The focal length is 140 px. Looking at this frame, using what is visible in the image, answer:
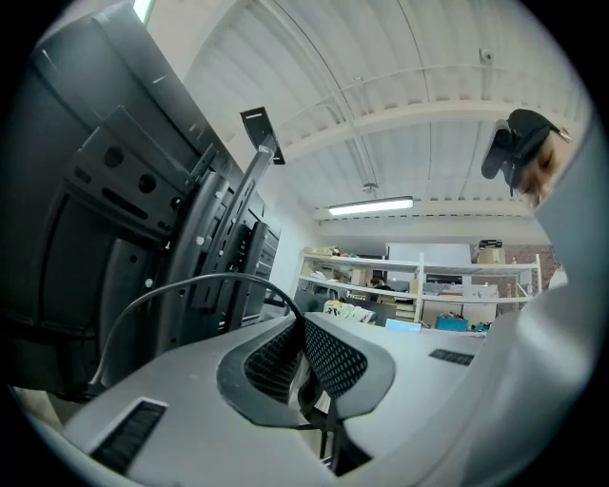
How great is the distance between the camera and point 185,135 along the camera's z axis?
24.2 centimetres

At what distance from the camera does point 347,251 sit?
411.8 cm

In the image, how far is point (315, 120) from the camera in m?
1.349

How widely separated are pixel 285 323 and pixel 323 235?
143.48 inches

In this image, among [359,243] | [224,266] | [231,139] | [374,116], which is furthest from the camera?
[359,243]

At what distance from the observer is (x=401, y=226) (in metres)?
2.637

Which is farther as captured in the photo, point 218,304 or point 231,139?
point 231,139

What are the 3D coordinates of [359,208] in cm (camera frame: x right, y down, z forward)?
(84.0, -46.7, 204.1)

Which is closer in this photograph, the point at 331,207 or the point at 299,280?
the point at 331,207

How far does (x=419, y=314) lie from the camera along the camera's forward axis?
1.441m

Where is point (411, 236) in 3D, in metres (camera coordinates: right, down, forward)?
(2.174, -0.070, 2.478)

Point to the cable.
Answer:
(190,282)

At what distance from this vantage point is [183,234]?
20.4 centimetres

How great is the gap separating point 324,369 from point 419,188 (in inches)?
106.73

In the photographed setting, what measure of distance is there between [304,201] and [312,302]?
2.116 m

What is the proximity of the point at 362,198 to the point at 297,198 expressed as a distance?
129.7 centimetres

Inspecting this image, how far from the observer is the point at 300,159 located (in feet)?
6.506

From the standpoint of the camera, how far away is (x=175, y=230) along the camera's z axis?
8.38 inches
